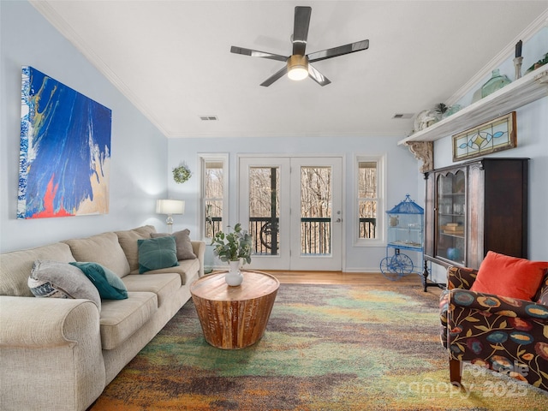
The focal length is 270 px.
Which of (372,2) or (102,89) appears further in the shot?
(102,89)

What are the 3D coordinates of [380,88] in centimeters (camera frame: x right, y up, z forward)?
(136, 149, 340)

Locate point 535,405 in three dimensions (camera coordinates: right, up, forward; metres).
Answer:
(1.54, -1.18, 1.58)

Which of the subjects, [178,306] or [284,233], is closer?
[178,306]

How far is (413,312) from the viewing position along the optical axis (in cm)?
287

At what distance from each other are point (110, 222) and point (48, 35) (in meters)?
1.82

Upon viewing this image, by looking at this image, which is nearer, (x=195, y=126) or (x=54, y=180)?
(x=54, y=180)

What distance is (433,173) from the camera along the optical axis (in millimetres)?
3465

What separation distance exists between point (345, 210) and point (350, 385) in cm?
304

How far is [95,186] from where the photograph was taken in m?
2.78

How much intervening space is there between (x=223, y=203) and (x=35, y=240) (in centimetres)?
273

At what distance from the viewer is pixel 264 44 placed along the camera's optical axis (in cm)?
261

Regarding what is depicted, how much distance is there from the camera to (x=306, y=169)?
4.61 meters

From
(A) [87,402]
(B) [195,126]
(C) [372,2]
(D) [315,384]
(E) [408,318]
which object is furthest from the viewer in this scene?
(B) [195,126]

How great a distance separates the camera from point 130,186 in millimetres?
3500

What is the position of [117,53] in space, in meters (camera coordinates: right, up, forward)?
(-1.61, 1.57, 2.76)

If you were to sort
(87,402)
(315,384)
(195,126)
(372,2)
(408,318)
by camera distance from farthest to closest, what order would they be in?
(195,126) → (408,318) → (372,2) → (315,384) → (87,402)

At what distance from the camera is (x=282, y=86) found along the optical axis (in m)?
3.38

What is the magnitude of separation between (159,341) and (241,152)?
124 inches

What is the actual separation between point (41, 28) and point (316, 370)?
3.39 m

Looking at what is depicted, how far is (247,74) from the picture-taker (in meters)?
3.14

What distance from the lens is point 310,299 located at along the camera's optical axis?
10.7 feet

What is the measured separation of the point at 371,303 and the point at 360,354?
1122mm
